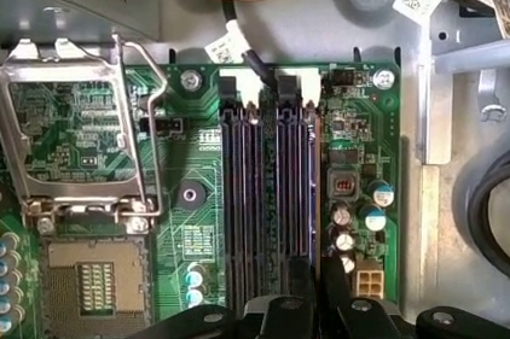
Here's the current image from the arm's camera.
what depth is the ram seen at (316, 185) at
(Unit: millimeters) 164
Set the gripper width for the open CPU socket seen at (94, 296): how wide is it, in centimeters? 4.0
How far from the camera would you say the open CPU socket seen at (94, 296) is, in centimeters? 18.6
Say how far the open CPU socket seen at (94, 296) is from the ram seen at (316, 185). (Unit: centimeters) 9.9
